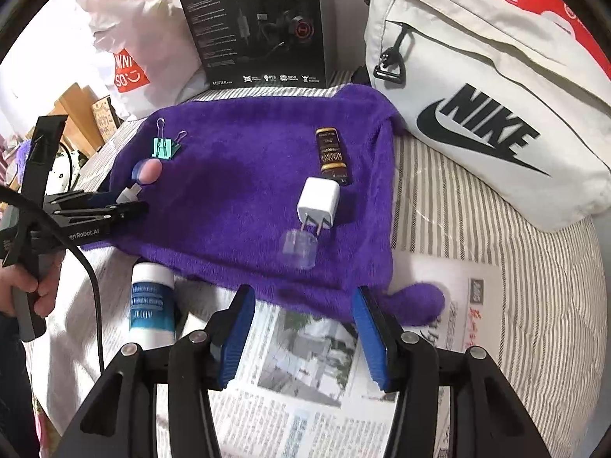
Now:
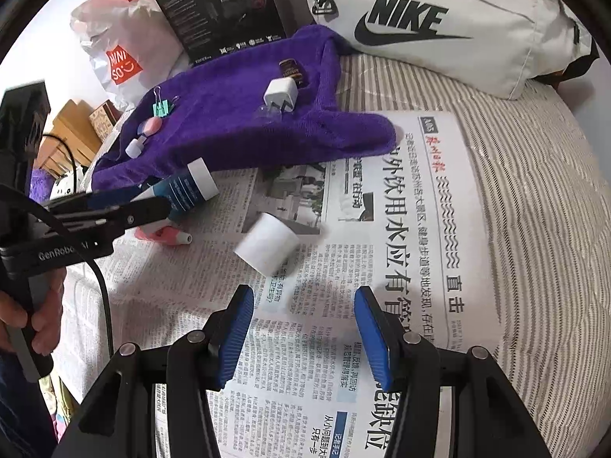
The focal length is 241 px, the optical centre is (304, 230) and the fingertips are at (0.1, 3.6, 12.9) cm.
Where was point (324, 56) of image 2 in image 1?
[381, 152]
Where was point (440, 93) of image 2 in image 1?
[492, 228]
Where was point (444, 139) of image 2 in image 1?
[485, 314]
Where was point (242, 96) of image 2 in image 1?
[264, 168]
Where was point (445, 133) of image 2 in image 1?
[488, 307]
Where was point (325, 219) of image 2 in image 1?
[348, 393]
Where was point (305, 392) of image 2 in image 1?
out of view
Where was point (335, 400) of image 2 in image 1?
out of view
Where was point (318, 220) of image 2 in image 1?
[342, 394]
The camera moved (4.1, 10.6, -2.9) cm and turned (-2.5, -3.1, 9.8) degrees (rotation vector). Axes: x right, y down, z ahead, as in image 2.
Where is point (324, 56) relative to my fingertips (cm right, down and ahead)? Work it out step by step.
In image 1: (381, 152)
Lens distortion: too large to triangulate
Depth by eye: about 21.5 cm
Right of the camera: about 2.3 cm
Down from the camera: about -19.2 cm
From the fingertips = (right, down, depth) - fingertips = (2.3, -19.2, 21.5) - (0.1, 3.6, 12.9) = (2.2, -22.8, 8.6) cm
Is that point where the fingertips would close? no
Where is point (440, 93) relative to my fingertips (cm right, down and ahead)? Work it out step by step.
In image 1: (492, 228)
Lens distortion: too large to triangulate
Depth by eye: about 19.9 cm
Right of the camera: about 14.8 cm
Down from the camera: about -14.8 cm
From the fingertips = (right, down, depth) - fingertips = (14.8, -14.8, 19.9) - (0.1, 3.6, 12.9) = (14.7, -18.4, 7.0) cm
Is that point where the fingertips would close? no
